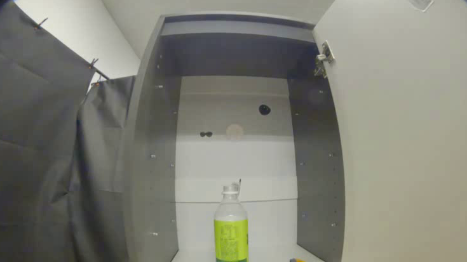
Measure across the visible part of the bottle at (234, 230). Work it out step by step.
True size ≈ 6.3 cm
Opposite edges: (213, 231), (248, 230)
Apparent size = √((248 − 213)² + (231 − 230)²) = 35 px
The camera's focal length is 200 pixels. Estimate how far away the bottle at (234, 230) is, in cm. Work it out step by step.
Distance from the camera = focal length × true size / apparent size = 200 × 6.3 / 35 = 36.0 cm
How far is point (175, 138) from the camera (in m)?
0.584
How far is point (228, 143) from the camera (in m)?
0.614
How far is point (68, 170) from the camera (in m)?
0.848
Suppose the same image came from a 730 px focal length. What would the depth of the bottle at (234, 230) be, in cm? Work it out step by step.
Distance from the camera = focal length × true size / apparent size = 730 × 6.3 / 35 = 131.4 cm
